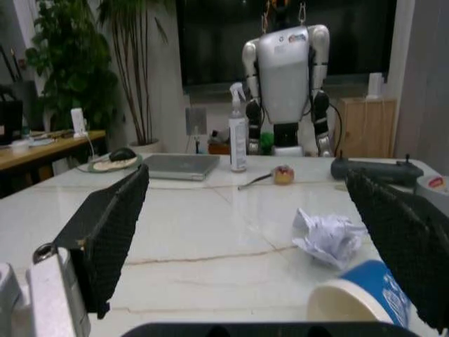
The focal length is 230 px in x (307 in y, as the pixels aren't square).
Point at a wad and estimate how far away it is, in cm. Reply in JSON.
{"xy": [326, 238], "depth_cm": 34.9}
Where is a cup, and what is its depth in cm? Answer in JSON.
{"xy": [360, 302], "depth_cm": 21.9}
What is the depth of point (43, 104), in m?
2.566
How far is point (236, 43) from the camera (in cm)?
225.4
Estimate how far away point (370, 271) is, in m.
0.265
